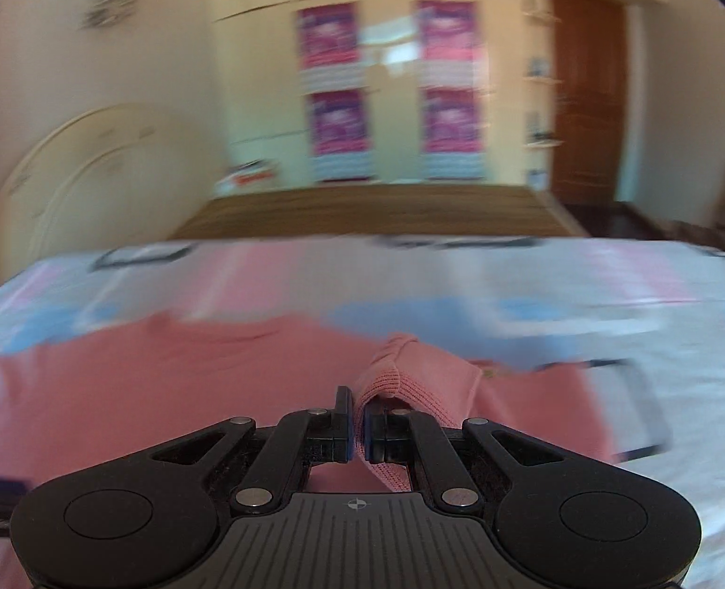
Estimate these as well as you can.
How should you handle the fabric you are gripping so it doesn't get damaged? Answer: Hold it gently and move slowly so the knit doesn't stretch or snag.
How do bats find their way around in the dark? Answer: Many bats use echolocation, making high-pitched calls and listening for the echoes.
Pick the nearer of the pink sweater at column 169, row 386 and the surface at column 166, row 533. Answer: surface at column 166, row 533
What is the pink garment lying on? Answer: A white, blue and pink patterned sheet
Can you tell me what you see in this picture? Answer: A black two-fingered gripper holds part of a pink garment spread over a patterned sheet, with a blurry room containing a brown door and pink and purple panels behind it.
